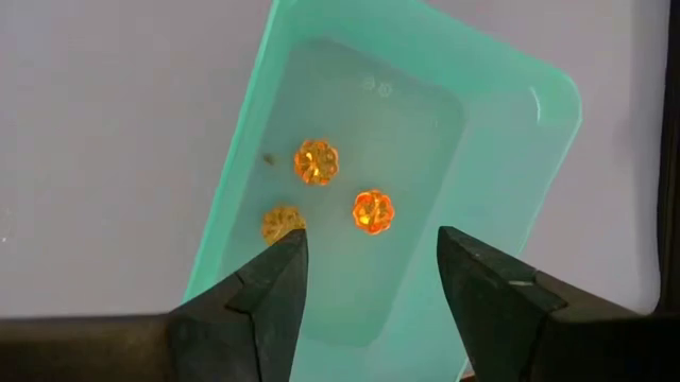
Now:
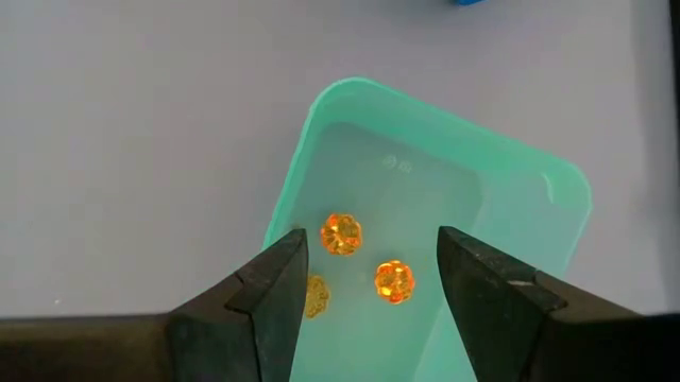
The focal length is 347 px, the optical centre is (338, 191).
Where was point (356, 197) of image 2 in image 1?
[332, 123]
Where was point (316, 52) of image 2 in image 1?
out of view
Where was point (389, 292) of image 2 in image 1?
[367, 222]
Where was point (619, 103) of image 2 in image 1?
[611, 23]
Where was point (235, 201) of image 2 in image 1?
[198, 126]
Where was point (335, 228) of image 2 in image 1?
[309, 155]
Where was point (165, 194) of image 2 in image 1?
[116, 118]
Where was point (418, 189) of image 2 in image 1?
[398, 114]
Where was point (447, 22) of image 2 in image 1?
out of view
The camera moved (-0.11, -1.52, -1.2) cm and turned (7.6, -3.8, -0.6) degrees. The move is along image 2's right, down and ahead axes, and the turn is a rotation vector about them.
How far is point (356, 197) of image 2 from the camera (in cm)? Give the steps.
Same point in image 1: (332, 123)
Lens distortion: small
With the camera's turn undone = (332, 123) rotated by (-7.6, 3.8, 0.6) degrees = (355, 170)
Disparity in y = 170 − 197 = -27 px
Pixels from centre = 170 − 191 = -21 px
Depth = (focal length × move down − pixels from centre × move ahead) / disparity = (347 × (-1.52) − (-21) × (-1.2)) / (-27) = (-527.44 − 25.2) / (-27) = -552.64 / (-27) = 20.5 cm
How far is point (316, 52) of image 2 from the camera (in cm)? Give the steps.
Same point in image 1: out of view, so can't triangulate
Depth ≈ 19.0 cm
